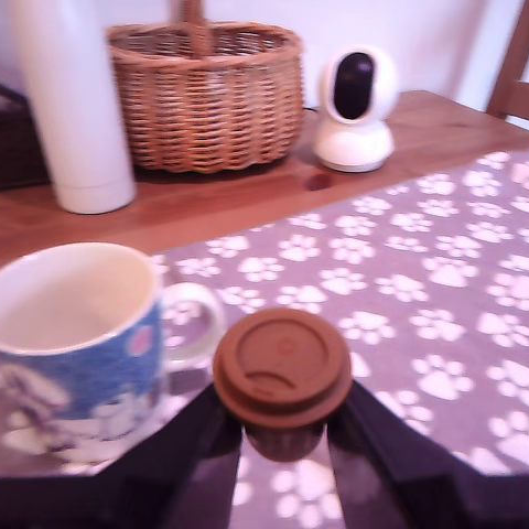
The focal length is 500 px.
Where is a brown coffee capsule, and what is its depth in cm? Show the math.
Position in the image: (281, 360)
Opposite edges: (244, 317), (322, 425)
Size in the image = √((322 - 244)² + (425 - 317)²) = 133 px
True size ≈ 3.0 cm
Distance from the camera = focal length · true size / size in the image = 500 · 3.0 / 133 = 11.3 cm
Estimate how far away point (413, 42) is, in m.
0.72
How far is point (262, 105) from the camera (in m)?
0.47
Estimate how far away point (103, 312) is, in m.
0.28
